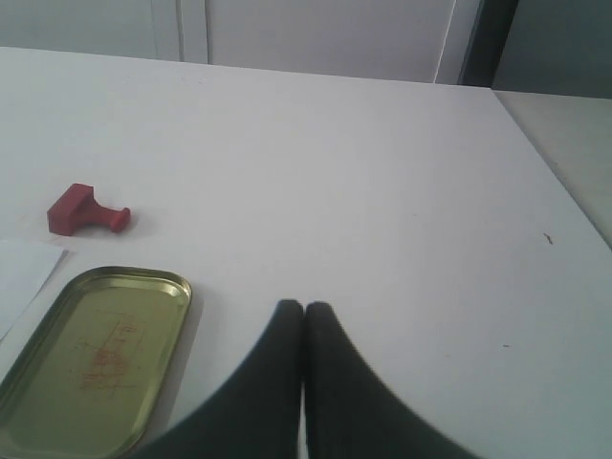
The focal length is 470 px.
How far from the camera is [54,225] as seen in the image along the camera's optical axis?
38.0cm

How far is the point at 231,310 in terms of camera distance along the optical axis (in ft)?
1.085

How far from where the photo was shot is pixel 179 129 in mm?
537

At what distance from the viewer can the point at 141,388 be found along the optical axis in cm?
28.0

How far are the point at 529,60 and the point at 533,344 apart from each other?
2.319ft

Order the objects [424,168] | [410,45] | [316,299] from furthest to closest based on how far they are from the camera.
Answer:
1. [410,45]
2. [424,168]
3. [316,299]

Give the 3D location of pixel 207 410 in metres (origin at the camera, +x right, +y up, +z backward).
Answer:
(-0.014, -0.029, -0.068)

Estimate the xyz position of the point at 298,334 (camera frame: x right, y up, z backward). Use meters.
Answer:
(-0.001, -0.026, -0.096)

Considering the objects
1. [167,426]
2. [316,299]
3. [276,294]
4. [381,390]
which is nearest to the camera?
[381,390]

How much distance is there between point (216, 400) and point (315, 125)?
51.0 cm

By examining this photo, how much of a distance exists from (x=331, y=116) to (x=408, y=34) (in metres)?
0.338

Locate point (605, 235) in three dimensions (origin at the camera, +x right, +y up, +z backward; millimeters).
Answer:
(270, -25, -427)

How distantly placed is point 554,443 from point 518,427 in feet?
0.063

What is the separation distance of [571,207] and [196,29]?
66.9 cm

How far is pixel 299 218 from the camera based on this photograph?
1.374ft

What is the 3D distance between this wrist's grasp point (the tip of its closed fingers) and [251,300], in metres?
0.225

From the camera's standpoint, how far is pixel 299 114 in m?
0.585

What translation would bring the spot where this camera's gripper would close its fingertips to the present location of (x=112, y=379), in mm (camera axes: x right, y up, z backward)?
(-117, -69, -165)

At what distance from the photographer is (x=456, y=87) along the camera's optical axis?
2.228ft

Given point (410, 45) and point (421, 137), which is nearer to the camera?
point (421, 137)

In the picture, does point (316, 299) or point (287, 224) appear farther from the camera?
point (287, 224)

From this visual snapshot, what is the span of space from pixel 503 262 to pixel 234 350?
0.228m

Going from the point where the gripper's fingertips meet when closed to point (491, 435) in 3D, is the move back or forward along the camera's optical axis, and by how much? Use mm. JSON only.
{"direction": "forward", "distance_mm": 149}

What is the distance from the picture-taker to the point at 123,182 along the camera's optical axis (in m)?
0.448

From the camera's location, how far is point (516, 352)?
316 millimetres

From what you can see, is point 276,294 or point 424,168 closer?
point 276,294

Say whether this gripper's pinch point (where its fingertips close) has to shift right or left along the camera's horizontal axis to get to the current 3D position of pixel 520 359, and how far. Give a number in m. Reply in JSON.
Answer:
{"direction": "right", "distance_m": 0.140}
